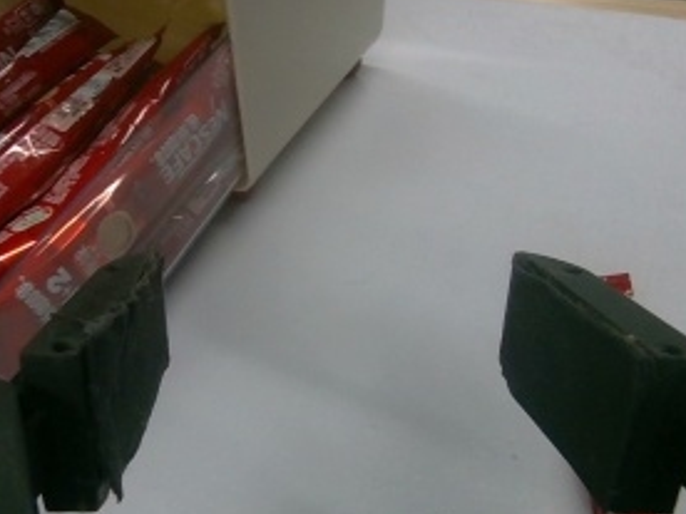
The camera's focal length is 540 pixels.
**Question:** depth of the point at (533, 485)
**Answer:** It's roughly 162 mm from the lens.

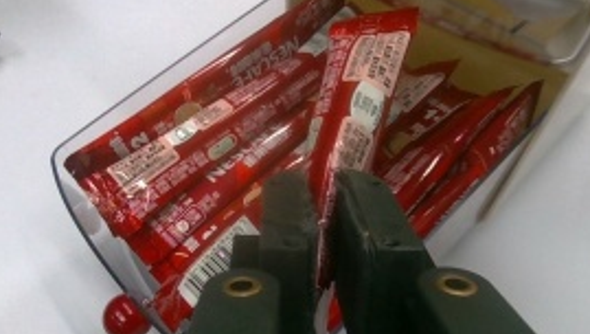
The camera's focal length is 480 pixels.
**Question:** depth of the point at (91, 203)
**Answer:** It's roughly 175 mm from the lens.

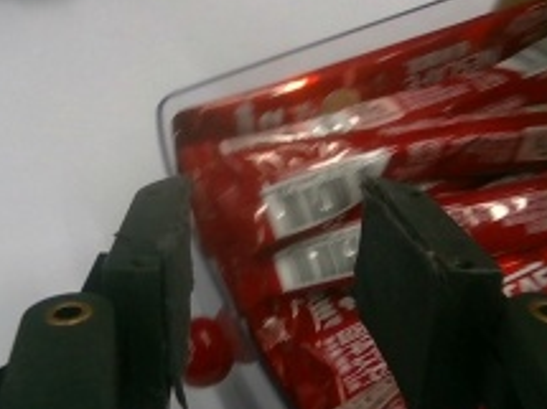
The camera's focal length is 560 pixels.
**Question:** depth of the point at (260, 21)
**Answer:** It's roughly 291 mm from the lens.

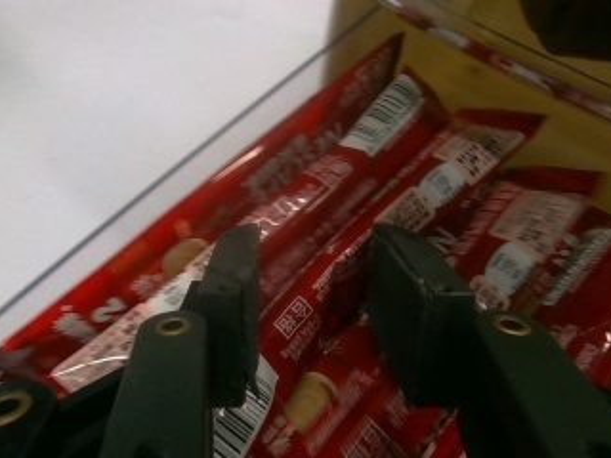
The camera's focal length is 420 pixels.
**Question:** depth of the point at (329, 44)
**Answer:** It's roughly 123 mm from the lens.

